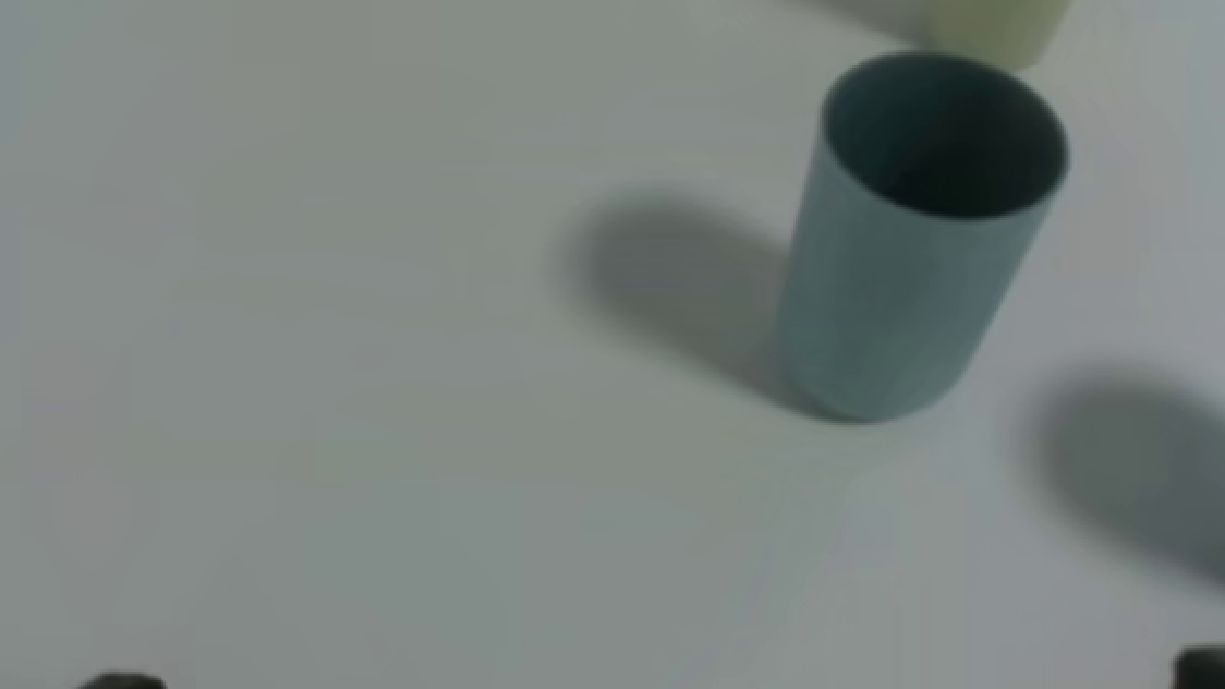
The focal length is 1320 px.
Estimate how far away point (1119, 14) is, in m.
0.569
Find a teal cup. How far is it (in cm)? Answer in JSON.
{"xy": [940, 164], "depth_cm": 40.5}
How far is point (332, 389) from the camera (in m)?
0.417
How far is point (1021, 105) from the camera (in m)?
0.375
